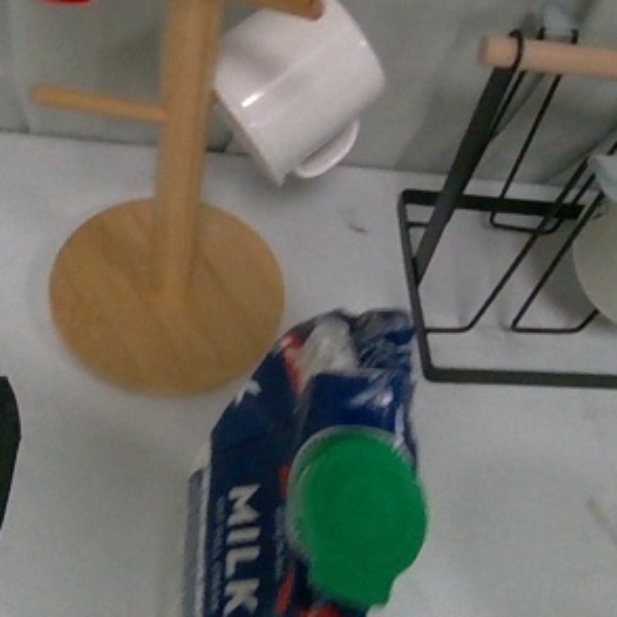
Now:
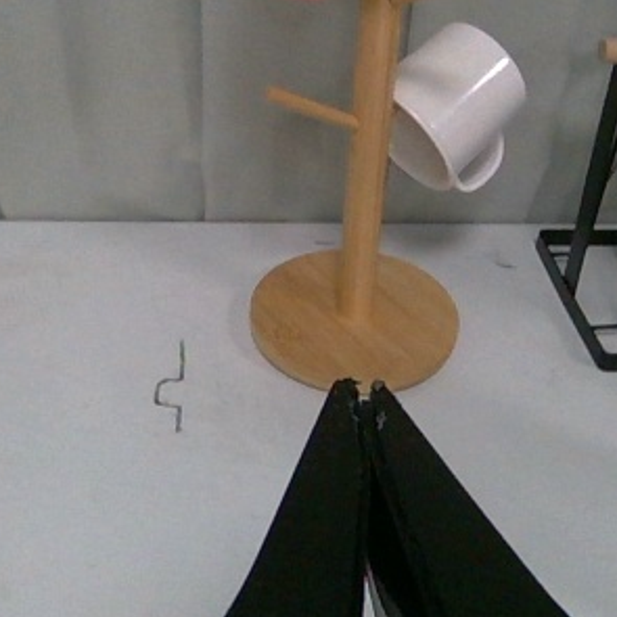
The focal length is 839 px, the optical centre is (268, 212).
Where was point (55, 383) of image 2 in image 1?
out of view
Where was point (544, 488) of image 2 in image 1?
hidden
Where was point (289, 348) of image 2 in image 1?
[83, 334]
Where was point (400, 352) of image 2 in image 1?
[206, 348]
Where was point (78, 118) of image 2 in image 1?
out of view
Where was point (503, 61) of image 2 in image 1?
[358, 46]
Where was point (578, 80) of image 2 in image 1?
[468, 39]
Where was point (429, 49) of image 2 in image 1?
[269, 23]
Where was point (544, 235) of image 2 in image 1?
[407, 195]
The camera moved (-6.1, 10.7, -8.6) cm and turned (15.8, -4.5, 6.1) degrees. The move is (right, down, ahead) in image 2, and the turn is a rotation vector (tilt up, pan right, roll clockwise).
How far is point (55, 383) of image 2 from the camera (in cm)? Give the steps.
Same point in image 1: out of view, so can't triangulate
Estimated depth ≈ 47.9 cm
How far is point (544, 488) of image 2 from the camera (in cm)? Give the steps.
Same point in image 1: hidden, so can't triangulate
Estimated depth ≈ 42.1 cm
